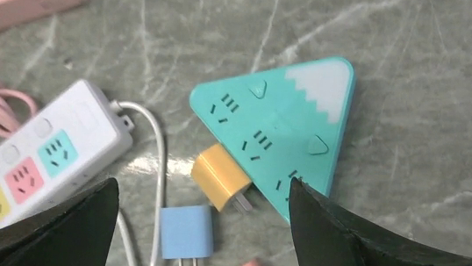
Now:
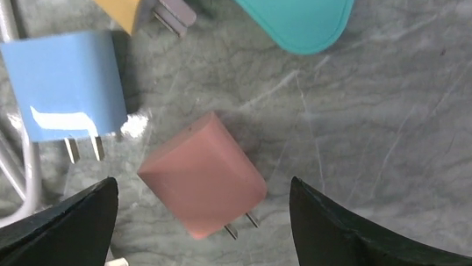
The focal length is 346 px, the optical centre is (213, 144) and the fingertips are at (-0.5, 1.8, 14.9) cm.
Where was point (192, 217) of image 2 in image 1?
out of view
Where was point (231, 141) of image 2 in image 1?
out of view
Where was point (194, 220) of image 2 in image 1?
out of view
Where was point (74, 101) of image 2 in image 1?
[188, 239]
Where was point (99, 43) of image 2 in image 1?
[205, 212]
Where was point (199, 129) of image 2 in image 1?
[247, 263]
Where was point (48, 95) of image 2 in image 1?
[176, 234]
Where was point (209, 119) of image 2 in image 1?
[252, 259]
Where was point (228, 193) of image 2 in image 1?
out of view
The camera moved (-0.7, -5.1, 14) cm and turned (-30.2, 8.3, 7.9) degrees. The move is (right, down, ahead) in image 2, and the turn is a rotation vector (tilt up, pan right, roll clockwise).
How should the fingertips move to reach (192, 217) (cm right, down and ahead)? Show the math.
Match in image 1: out of view, so can't triangulate
Depth by eye ≈ 15.3 cm
Right of the camera = (x - centre x) × depth / focal length = (192 - 213) × 15.3 / 346 = -0.9 cm
Down from the camera = (y - centre y) × depth / focal length = (217 - 144) × 15.3 / 346 = 3.2 cm
Offset = (right, down, depth) - fingertips = (-0.9, 3.2, 15.3) - (-0.5, 1.8, 14.9) = (-0.4, 1.4, 0.4) cm
Between the fingers? maybe
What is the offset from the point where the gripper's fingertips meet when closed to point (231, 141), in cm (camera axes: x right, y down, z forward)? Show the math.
Match in image 1: out of view, so can't triangulate
Depth by eye ≈ 14.9 cm
Right of the camera = (x - centre x) × depth / focal length = (231 - 213) × 14.9 / 346 = 0.8 cm
Down from the camera = (y - centre y) × depth / focal length = (141 - 144) × 14.9 / 346 = -0.1 cm
Offset = (right, down, depth) - fingertips = (0.8, -0.1, 14.9) - (-0.5, 1.8, 14.9) = (1.3, -1.9, 0.0) cm
Between the fingers? no
